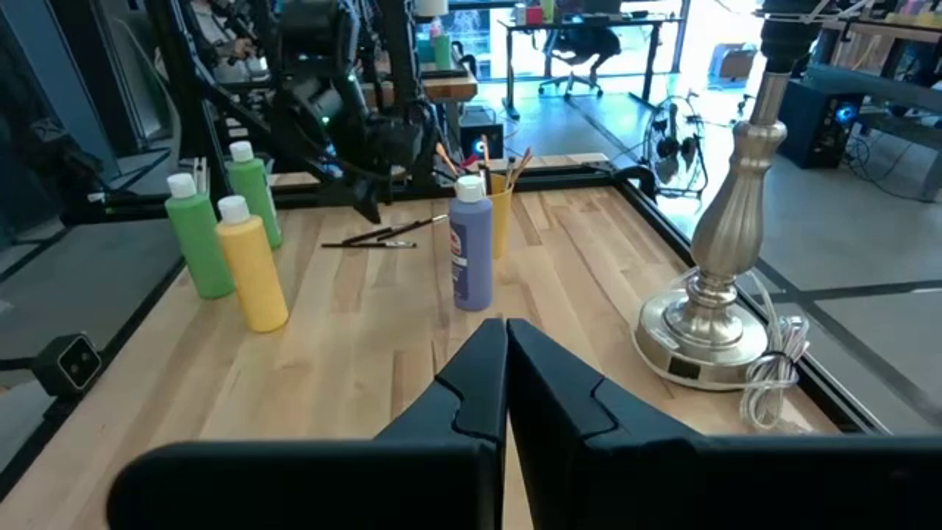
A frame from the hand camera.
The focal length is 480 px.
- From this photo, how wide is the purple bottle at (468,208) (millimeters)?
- Approximately 46 mm
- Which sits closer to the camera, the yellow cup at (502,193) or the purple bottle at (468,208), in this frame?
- The purple bottle
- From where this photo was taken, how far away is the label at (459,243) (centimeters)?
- Approximately 55.1 cm
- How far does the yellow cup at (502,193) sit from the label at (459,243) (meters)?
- Approximately 0.122 m
